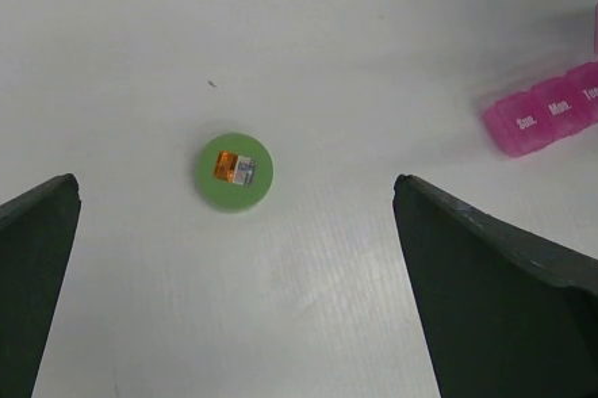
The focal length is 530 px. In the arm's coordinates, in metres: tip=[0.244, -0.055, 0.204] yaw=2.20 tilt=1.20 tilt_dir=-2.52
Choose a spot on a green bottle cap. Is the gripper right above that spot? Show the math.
Green bottle cap: pixel (236, 171)
Spot straight below the gripper: (229, 249)
Offset right in the image ≈ 0.004 m
Offset up in the image ≈ 0.046 m
Image right, in the arm's axes = (cos(yaw), sin(yaw)) = (cos(2.20), sin(2.20)) = (-0.589, 0.808)
Image up, in the arm's axes = (-sin(yaw), cos(yaw)) = (-0.808, -0.589)
Move = offset right * image right + offset up * image up = 0.004 * (-0.589, 0.808) + 0.046 * (-0.808, -0.589) = (-0.040, -0.024) m
Target = tip + move = (0.244, -0.055) + (-0.040, -0.024) = (0.204, -0.079) m
Distance to move = sqrt((-0.040)^2 + (-0.024)^2) = 0.047 m
Lined up (within 0.02 m)? 0.047 >= 0.02, so no
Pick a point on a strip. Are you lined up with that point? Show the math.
Strip: pixel (564, 107)
Spot straight below the gripper: (229, 249)
Offset right in the image ≈ 0.220 m
Offset up in the image ≈ 0.090 m
Image right, in the arm's axes = (cos(yaw), sin(yaw)) = (cos(2.20), sin(2.20)) = (-0.589, 0.808)
Image up, in the arm's axes = (-sin(yaw), cos(yaw)) = (-0.808, -0.589)
Move = offset right * image right + offset up * image up = 0.220 * (-0.589, 0.808) + 0.090 * (-0.808, -0.589) = (-0.202, 0.125) m
Target = tip + move = (0.244, -0.055) + (-0.202, 0.125) = (0.042, 0.070) m
Distance to move = sqrt((-0.202)^2 + 0.125^2) = 0.238 m
Lined up (within 0.02 m)? 0.238 >= 0.02, so no
